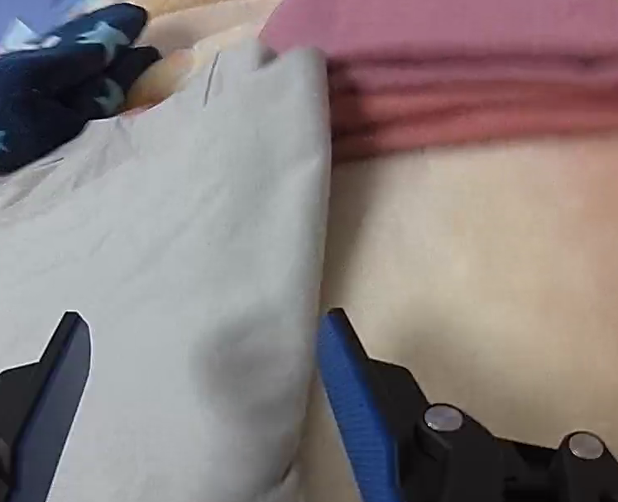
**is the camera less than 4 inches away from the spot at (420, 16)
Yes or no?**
No.

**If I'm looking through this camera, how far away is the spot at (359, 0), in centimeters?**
26.6 centimeters.

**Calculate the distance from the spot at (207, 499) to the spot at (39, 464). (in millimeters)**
70 millimeters.

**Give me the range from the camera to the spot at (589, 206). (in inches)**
6.1 inches.

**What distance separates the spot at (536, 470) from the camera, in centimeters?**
7.8 centimeters.

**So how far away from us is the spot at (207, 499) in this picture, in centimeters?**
13.2 centimeters.

